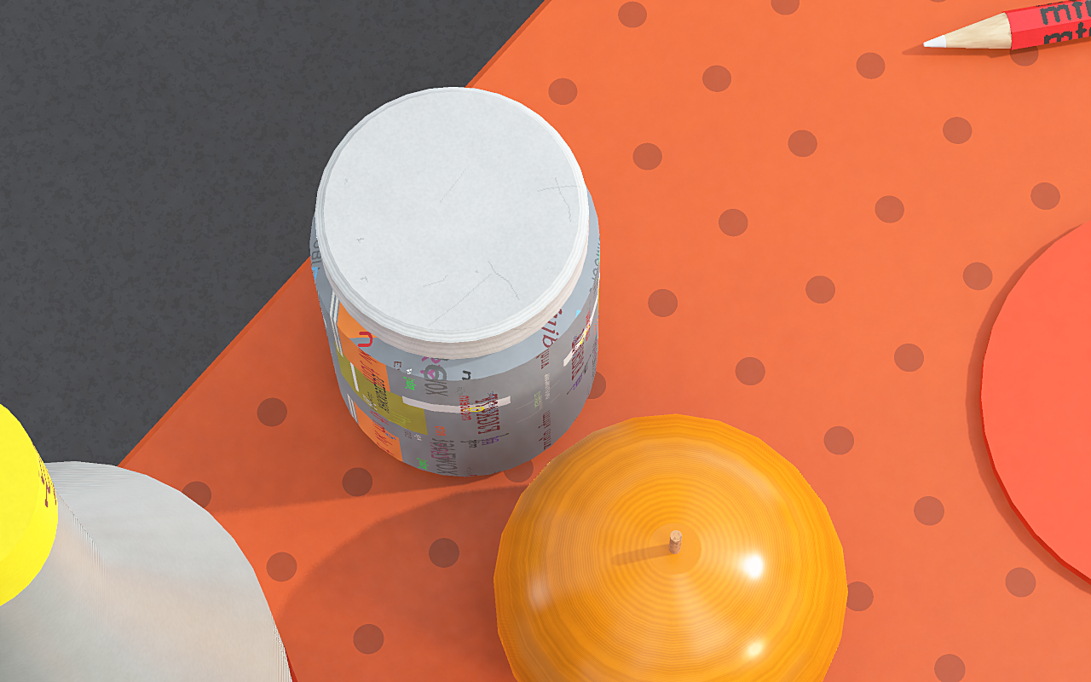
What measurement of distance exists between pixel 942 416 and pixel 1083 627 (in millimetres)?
61

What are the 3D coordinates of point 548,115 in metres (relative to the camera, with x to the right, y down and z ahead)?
(0.001, -0.056, 0.786)

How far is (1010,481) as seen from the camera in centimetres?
75.1

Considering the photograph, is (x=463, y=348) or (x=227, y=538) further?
(x=463, y=348)

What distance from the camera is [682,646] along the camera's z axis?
0.672 meters

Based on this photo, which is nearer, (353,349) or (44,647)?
(44,647)

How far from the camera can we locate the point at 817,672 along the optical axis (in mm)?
693

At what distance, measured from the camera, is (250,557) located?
0.750m

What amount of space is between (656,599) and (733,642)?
1.9 cm

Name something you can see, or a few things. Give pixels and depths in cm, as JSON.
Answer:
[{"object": "jar", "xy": [458, 280], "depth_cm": 66.7}]

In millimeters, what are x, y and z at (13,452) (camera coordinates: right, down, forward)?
(-75, 16, 444)

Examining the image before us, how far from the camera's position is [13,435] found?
1.461 ft

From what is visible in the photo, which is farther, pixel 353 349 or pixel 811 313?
pixel 811 313

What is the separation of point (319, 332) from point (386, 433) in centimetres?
4.4

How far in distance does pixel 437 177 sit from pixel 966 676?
0.178 m

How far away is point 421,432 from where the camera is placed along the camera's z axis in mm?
721

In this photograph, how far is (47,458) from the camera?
5.398 feet

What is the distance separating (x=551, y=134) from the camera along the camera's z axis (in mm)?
677
